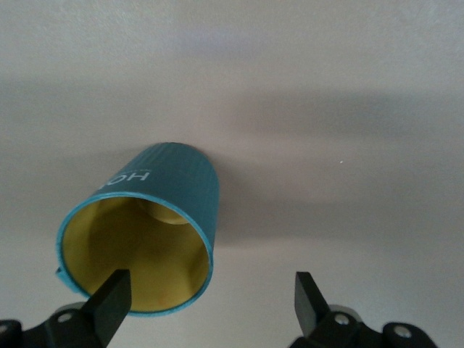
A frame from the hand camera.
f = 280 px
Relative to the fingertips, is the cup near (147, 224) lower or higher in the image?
higher

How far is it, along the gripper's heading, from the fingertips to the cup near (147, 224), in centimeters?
7.3 centimeters

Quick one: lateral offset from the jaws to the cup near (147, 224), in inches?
2.4 inches to the left

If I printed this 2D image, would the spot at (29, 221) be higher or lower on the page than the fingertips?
higher

